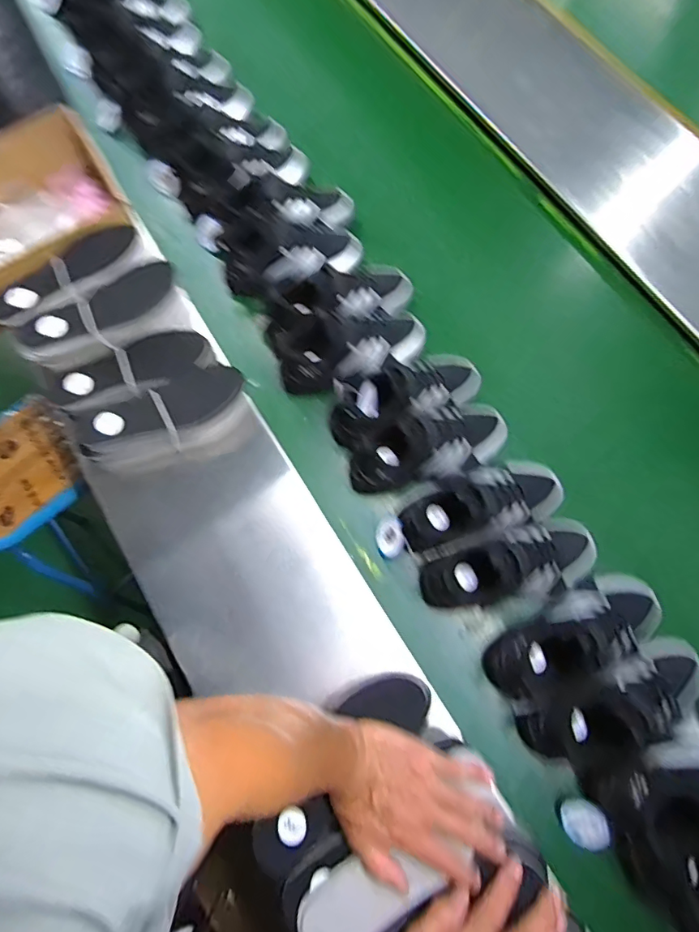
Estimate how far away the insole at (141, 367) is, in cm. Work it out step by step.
Edge pixels: (47, 398), (209, 341)
True size across the line of sight ≈ 22.5 cm
Size in the image = √((209 - 47)² + (398 - 341)²) = 172 px
Focal length ≈ 490 px
Depth = focal length × true size / size in the image = 490 × 22.5 / 172 = 64.1 cm
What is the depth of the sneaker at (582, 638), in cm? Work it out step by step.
Edge pixels: (490, 683), (651, 589)
True size across the line of sight ≈ 20.8 cm
Size in the image = √((651 - 490)² + (683 - 589)²) = 186 px
Depth = focal length × true size / size in the image = 490 × 20.8 / 186 = 54.8 cm
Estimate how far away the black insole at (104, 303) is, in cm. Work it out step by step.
Edge pixels: (18, 345), (173, 269)
True size across the line of sight ≈ 22.2 cm
Size in the image = √((173 - 18)² + (345 - 269)²) = 173 px
Depth = focal length × true size / size in the image = 490 × 22.2 / 173 = 62.9 cm
